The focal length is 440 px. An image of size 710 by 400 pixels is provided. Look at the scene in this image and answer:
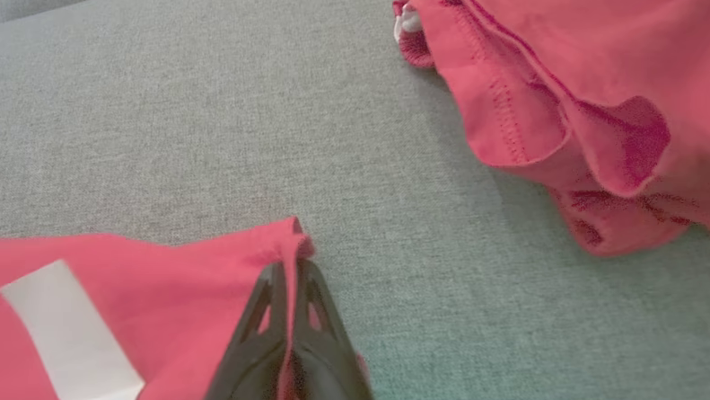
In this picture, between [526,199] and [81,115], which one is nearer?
[526,199]

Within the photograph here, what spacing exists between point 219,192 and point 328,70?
0.084 m

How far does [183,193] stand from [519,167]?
125mm

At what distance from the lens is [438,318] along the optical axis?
149mm

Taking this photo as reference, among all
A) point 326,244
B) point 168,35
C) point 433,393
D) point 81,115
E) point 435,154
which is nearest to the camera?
point 433,393

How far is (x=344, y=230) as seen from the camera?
0.167m

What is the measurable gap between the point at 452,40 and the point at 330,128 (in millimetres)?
58

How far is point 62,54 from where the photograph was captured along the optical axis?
248 millimetres

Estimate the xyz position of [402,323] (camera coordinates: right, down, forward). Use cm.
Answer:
(1.6, 4.1, 14.8)

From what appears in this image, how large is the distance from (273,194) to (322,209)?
0.022 meters

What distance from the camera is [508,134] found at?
0.157 m

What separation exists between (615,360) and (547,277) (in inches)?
1.24

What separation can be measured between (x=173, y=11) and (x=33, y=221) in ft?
0.537

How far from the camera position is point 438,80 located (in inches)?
8.38

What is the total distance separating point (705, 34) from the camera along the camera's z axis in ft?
0.592

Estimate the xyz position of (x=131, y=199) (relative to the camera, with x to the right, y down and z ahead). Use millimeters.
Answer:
(-94, -1, 176)

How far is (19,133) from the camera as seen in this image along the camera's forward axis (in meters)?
0.202

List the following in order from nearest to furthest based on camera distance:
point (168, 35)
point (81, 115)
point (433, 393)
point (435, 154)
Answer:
point (433, 393) < point (435, 154) < point (81, 115) < point (168, 35)

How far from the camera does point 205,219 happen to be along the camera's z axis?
0.557 feet

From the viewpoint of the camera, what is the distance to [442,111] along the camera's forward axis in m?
0.202

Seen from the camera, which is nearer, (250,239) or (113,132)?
(250,239)

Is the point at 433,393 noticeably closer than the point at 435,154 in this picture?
Yes

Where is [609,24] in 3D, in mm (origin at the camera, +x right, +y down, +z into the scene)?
(89, -61, 175)
